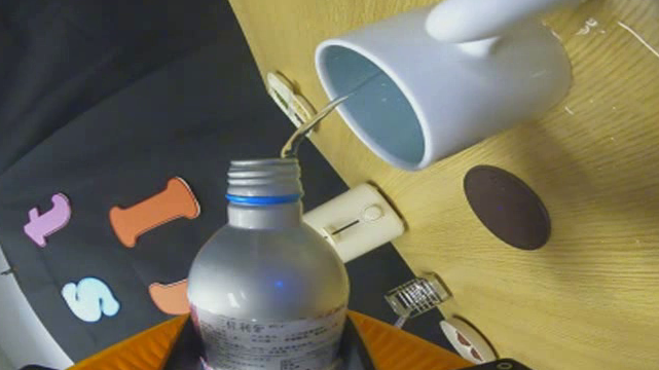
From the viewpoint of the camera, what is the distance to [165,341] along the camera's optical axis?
3.86 inches

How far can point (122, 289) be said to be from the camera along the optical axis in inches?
28.33

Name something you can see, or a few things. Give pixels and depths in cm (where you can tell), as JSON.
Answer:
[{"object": "silver bottle", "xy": [267, 279], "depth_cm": 10.0}, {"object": "white cup", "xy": [450, 78], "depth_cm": 9.8}, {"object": "dark brown round coaster", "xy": [507, 207]}, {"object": "round white disc", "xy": [468, 340]}, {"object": "wooden table", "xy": [620, 248]}]

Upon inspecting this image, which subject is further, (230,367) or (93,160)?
(93,160)

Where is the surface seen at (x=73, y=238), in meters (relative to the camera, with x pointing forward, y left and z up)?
(0.705, 0.680, -0.165)

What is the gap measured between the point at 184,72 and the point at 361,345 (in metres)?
0.836

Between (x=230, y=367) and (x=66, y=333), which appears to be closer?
(x=230, y=367)

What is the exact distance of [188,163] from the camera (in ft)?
2.470

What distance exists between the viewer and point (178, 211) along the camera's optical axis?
74.7 cm

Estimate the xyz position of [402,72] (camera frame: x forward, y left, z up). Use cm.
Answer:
(9.7, -2.4, 3.9)

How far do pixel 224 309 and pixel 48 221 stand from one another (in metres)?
0.948

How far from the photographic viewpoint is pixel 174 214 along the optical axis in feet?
2.445

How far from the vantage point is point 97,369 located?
7.1 centimetres

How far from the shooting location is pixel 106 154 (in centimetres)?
71.3

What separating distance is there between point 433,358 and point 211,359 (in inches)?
3.24

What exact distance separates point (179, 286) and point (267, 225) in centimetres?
76.8

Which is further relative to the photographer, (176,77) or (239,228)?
(176,77)

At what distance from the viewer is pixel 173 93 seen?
0.742 m
